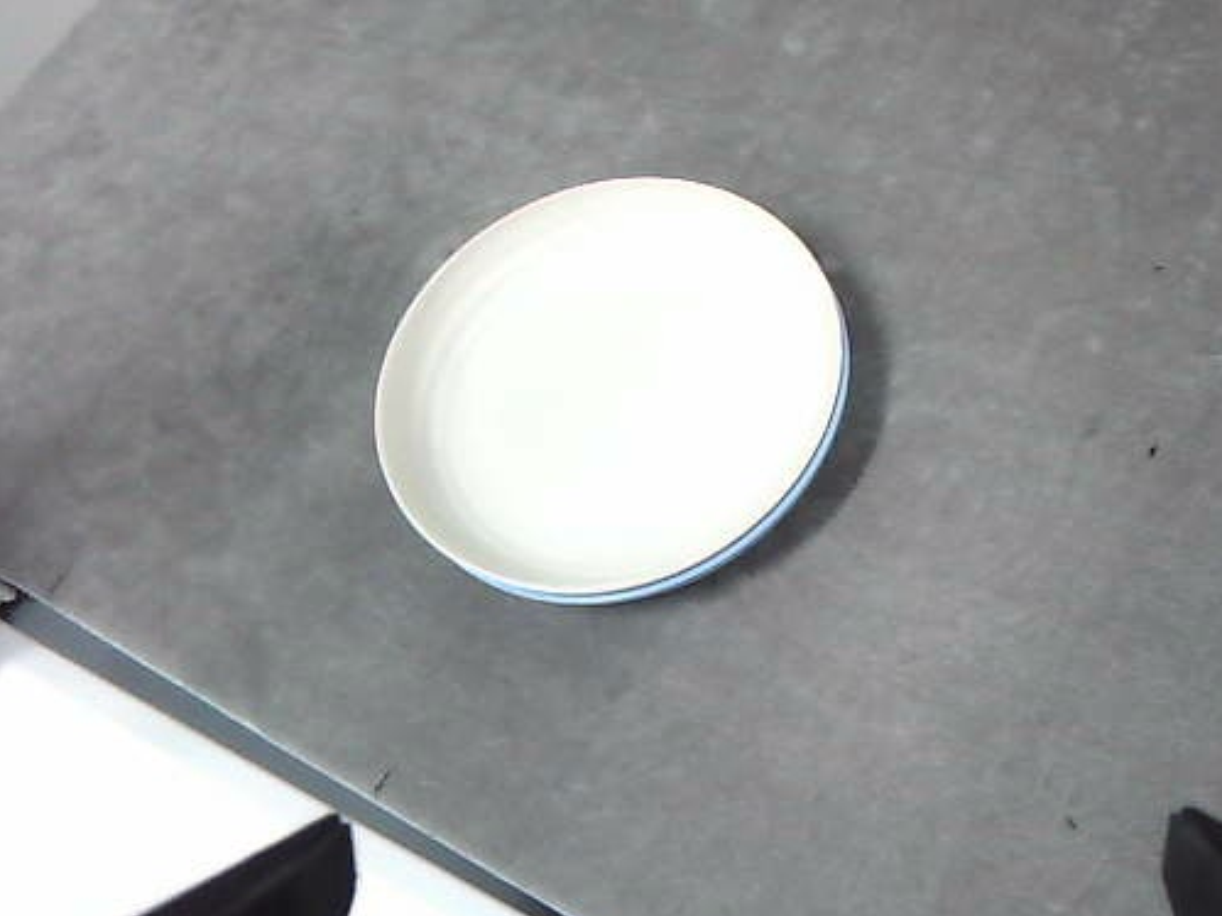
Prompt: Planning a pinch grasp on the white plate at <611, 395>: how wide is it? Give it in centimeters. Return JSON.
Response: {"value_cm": 20.1}

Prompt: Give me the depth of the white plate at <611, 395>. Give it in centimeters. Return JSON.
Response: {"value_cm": 49.1}

